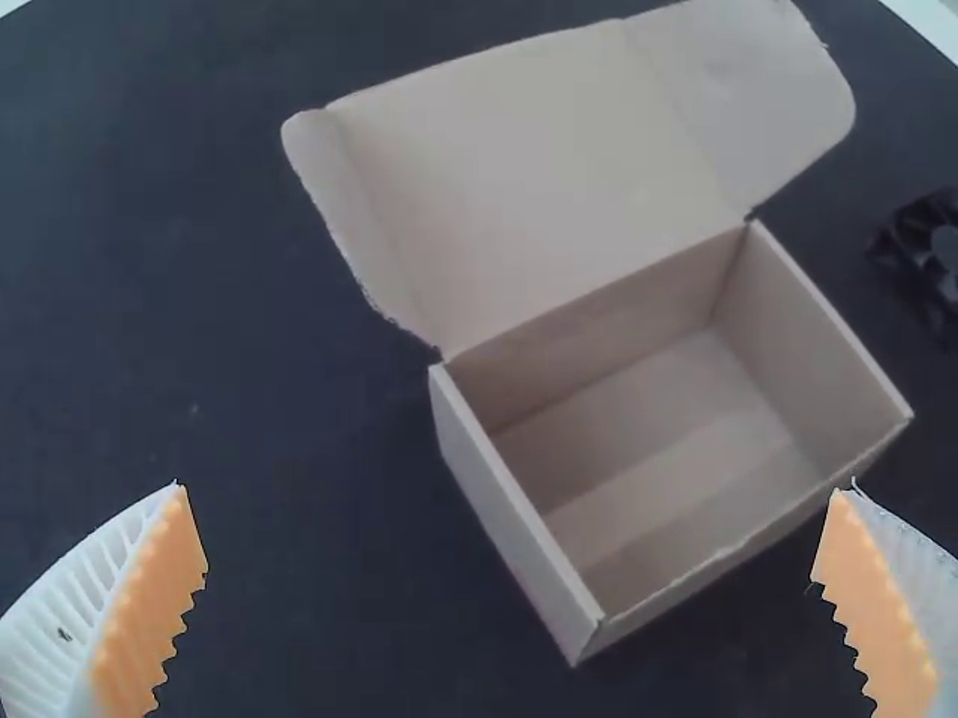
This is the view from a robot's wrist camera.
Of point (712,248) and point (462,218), point (462,218) is higher.
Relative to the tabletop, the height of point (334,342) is 0.0 inches.
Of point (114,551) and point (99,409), point (114,551) is higher.
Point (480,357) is 3.2 inches above the tabletop.
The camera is 14.8 inches above the tabletop.
